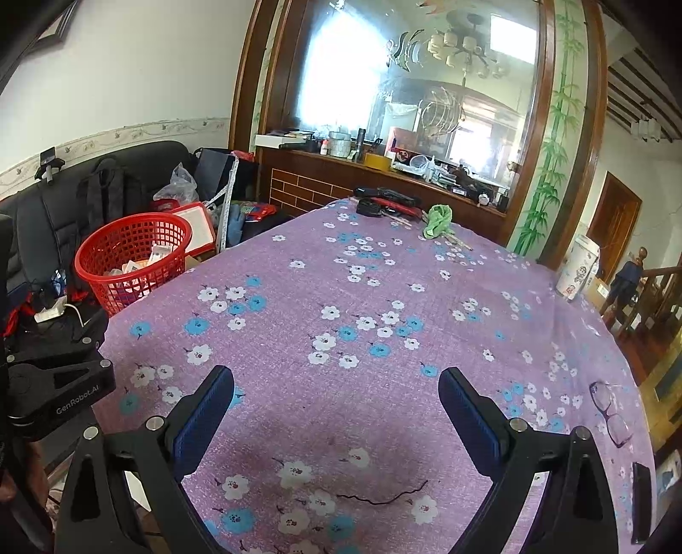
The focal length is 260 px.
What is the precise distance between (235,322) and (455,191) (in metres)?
0.880

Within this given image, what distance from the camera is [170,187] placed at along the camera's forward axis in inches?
35.89

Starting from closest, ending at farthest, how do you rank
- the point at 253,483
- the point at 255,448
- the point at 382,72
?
1. the point at 253,483
2. the point at 255,448
3. the point at 382,72

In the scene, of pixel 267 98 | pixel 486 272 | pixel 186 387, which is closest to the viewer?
pixel 186 387

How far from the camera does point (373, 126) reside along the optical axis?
3.316 ft

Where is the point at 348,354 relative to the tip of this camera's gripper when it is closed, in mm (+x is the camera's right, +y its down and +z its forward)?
(11, 26, 137)

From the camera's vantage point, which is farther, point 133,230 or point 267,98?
point 267,98

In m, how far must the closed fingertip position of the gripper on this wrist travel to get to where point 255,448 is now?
0.107

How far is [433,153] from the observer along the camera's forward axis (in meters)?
0.941

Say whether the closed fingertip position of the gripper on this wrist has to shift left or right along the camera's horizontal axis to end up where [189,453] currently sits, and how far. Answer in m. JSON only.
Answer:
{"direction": "left", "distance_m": 0.047}

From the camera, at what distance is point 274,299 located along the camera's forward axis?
316mm

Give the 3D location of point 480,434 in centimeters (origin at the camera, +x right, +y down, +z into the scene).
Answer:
(4.7, 4.6, 6.8)

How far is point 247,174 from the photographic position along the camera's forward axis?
118.1 centimetres

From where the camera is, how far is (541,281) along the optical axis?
0.571 meters

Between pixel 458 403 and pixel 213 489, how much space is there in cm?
16.3

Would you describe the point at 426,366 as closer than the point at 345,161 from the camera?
Yes

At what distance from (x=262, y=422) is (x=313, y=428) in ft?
0.136

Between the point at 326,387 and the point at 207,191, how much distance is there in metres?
1.174

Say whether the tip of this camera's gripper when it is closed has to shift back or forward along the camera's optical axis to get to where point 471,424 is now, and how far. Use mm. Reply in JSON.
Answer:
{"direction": "back", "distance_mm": 54}

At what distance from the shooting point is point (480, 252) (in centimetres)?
62.9

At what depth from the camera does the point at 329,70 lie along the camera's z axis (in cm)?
97.5

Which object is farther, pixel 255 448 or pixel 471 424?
pixel 255 448

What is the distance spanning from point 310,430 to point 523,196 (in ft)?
3.305

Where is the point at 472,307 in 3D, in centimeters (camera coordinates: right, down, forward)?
(22.3, 2.2, 38.7)

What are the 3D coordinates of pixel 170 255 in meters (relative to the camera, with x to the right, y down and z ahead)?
(-0.221, -0.051, 0.297)

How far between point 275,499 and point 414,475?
109 mm

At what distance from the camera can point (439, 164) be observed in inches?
37.27
